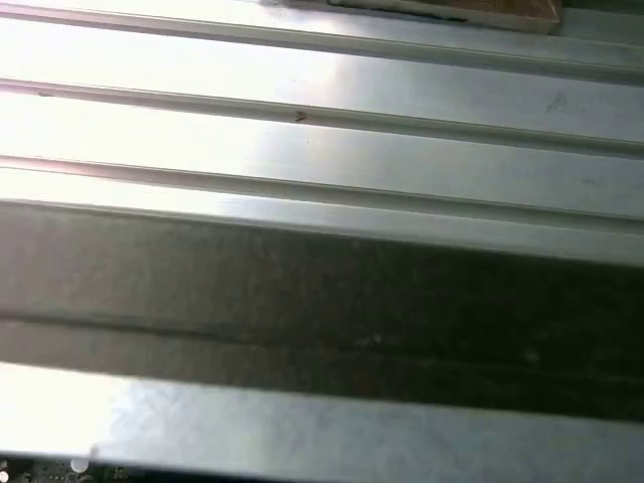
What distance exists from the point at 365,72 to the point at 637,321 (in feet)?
0.622

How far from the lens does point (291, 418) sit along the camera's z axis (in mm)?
191

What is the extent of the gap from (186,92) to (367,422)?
0.188 meters

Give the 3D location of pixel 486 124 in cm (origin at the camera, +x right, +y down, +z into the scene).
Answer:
(8.6, -6.3, 20.4)

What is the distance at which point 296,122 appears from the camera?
0.206 metres

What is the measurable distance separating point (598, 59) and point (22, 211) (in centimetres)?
30.5

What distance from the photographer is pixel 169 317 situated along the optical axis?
0.199 meters

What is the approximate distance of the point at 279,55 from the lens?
0.676ft

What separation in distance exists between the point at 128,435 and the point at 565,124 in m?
0.267

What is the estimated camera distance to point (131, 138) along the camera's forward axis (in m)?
0.202

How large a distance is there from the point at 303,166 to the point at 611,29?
17.9 centimetres

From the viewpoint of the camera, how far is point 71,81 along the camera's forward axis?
0.202 meters

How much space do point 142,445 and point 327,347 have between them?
99 mm

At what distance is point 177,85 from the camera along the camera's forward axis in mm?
204

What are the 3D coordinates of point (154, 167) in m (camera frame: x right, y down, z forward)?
(-0.083, -0.039, 0.200)

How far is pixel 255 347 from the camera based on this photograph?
0.197 meters

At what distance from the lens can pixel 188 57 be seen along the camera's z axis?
0.205 meters

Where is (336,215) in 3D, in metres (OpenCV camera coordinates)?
(0.009, -0.015, 0.201)
